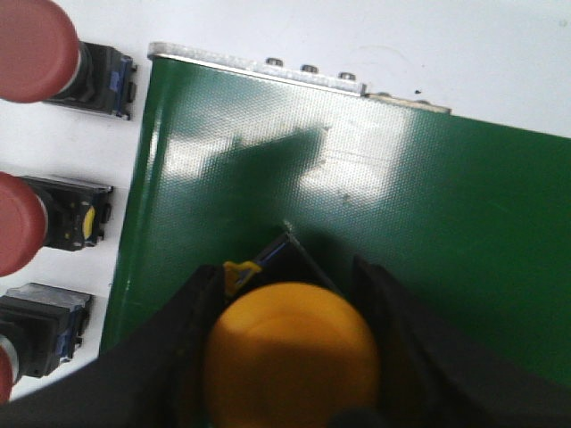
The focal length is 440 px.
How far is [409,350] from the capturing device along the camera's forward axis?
8.5 centimetres

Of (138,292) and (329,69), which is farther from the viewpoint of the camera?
(329,69)

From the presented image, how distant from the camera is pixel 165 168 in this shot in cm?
16.0

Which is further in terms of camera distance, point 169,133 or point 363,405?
point 169,133

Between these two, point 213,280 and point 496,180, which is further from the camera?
point 496,180

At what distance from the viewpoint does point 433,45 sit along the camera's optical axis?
23.0 cm

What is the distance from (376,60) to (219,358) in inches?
7.07

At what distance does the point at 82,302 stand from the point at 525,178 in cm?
20.4

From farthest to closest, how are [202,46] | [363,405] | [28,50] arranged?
[202,46], [28,50], [363,405]

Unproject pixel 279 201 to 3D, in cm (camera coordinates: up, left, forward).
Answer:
(-0.3, 0.2, 16.1)

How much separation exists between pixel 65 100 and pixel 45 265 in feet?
0.309

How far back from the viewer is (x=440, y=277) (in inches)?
6.43

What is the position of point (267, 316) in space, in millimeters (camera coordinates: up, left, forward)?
(-28, 4, 100)

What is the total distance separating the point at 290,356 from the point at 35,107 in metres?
0.197

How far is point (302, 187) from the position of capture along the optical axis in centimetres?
16.1

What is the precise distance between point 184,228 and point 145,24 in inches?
4.78

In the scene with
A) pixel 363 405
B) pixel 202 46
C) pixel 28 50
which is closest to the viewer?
pixel 363 405

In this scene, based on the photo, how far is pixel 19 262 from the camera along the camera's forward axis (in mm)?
154

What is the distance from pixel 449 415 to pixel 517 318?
113 millimetres

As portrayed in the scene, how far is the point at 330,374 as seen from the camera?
97mm

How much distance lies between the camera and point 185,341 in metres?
0.084

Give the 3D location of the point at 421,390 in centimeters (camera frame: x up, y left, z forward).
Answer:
(-3.5, -2.4, 7.8)

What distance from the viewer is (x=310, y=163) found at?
0.526 ft
